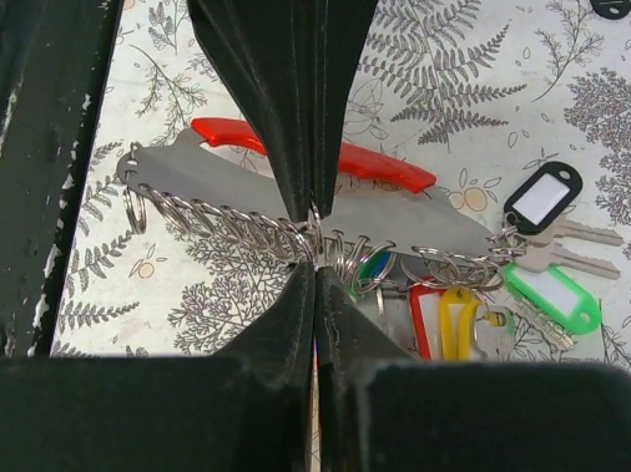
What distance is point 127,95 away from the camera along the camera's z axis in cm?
26.5

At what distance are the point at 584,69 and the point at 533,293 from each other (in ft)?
0.450

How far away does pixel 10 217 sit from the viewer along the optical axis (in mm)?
240

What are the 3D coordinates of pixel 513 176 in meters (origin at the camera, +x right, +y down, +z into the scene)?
(0.098, -0.030, 0.240)

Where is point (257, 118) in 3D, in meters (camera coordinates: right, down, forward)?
(-0.019, -0.038, 0.158)

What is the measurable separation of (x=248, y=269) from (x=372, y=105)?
4.32 inches

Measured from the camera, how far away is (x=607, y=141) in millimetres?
246

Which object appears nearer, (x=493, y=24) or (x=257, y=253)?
(x=257, y=253)

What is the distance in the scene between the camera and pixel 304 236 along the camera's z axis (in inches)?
6.68

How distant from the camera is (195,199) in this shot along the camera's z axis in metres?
0.166

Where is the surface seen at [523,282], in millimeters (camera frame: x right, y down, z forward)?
(93, 21, 218)

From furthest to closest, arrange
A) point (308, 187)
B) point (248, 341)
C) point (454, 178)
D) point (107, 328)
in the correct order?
point (454, 178), point (107, 328), point (308, 187), point (248, 341)

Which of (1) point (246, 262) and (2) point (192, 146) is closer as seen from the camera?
(2) point (192, 146)

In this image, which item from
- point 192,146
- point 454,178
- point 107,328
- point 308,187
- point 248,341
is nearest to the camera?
point 248,341

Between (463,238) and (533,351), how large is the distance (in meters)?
0.064

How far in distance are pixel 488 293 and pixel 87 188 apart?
0.654ft

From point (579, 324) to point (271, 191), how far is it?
0.145 metres

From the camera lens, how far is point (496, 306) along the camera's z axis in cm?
21.5

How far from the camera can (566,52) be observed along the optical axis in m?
0.267

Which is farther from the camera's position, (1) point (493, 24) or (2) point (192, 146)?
(1) point (493, 24)

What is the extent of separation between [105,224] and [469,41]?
22.0cm

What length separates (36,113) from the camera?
26.2 cm

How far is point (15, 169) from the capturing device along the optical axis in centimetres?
25.0
